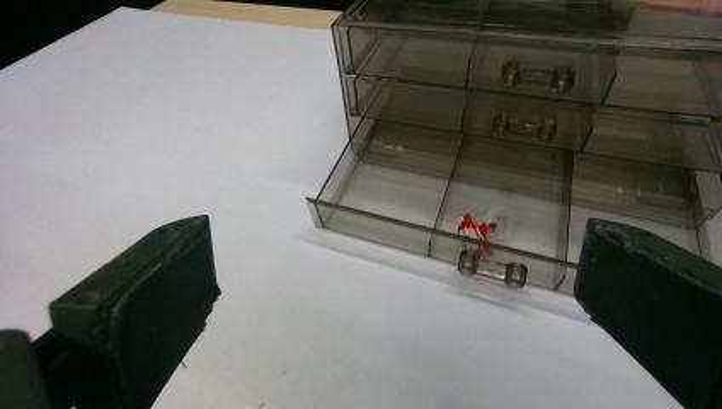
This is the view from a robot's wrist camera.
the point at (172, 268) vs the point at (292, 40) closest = the point at (172, 268)
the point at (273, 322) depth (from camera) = 0.210 m
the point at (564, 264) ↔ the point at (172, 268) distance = 0.177 m
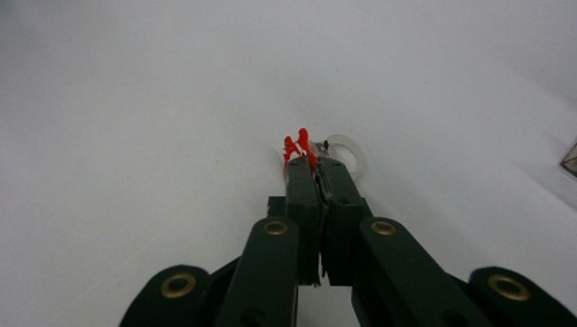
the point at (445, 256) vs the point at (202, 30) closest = the point at (445, 256)
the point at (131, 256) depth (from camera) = 0.117 m
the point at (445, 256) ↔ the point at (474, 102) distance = 0.076 m
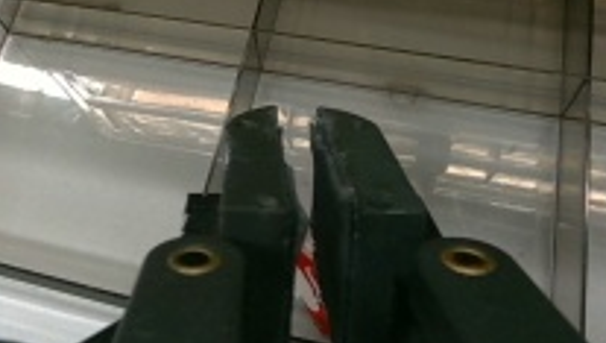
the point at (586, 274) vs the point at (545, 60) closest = the point at (586, 274)
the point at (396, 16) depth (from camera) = 0.169 m
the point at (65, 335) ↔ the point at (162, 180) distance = 0.041 m
